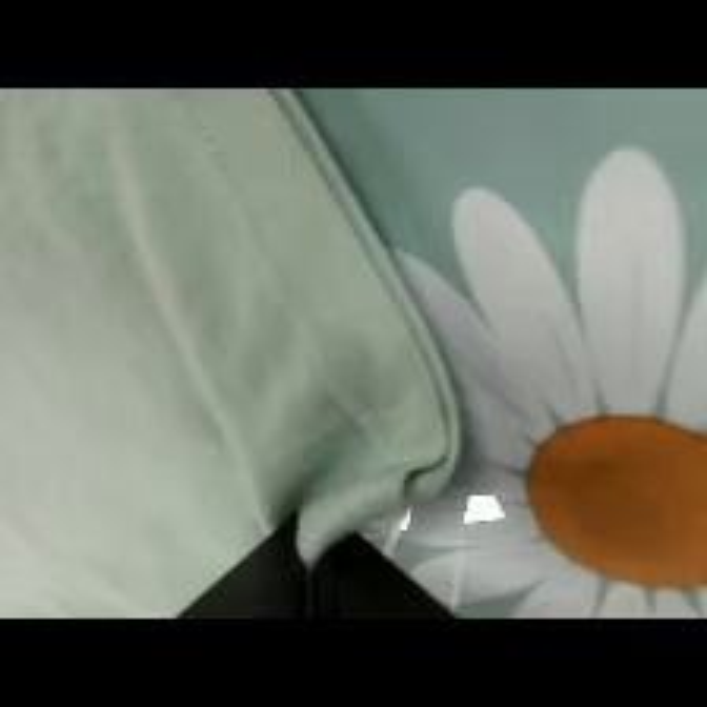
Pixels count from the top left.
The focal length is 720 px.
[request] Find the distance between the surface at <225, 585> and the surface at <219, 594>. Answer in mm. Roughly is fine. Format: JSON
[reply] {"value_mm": 5}
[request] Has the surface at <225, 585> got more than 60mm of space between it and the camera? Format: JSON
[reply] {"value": true}
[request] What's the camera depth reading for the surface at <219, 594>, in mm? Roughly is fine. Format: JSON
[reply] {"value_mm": 139}
